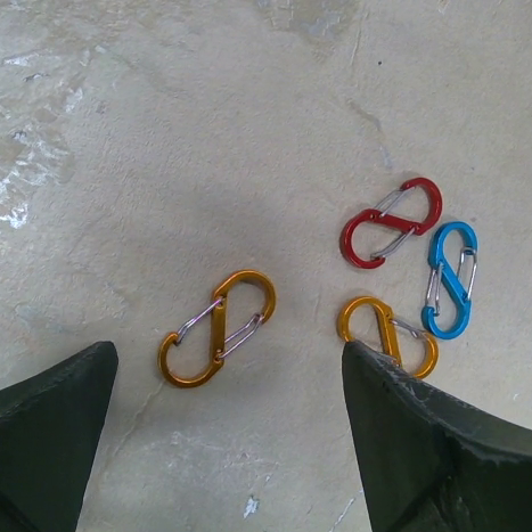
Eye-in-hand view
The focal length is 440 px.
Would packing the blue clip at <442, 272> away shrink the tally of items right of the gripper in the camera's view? yes
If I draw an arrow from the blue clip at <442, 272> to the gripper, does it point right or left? left
